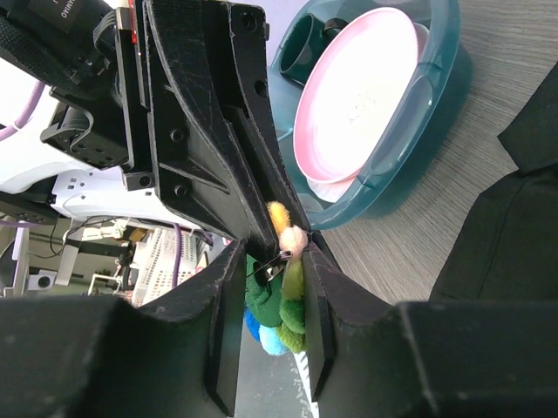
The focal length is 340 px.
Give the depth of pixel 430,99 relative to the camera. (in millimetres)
Roughly 261 millimetres from the viewpoint.

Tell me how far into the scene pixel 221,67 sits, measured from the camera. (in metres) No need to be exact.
It's 0.17 metres away.

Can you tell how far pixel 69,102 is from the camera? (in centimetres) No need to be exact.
Somewhere near 24 centimetres.

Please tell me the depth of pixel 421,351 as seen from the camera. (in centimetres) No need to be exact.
Estimated at 3 centimetres.

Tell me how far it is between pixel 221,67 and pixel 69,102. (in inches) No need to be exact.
Close to 6 inches.

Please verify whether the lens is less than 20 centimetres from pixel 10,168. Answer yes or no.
no

